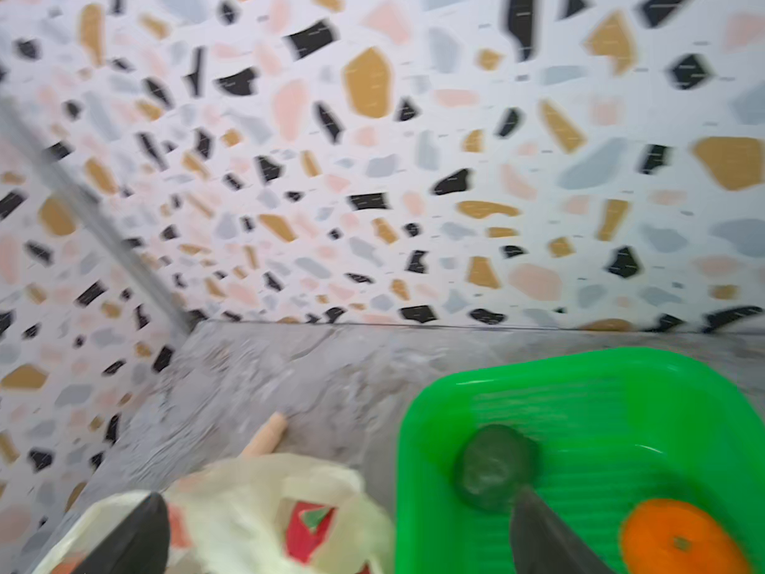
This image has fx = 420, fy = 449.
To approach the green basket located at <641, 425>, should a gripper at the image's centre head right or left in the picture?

Right.

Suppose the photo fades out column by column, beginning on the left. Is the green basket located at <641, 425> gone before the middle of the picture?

No.

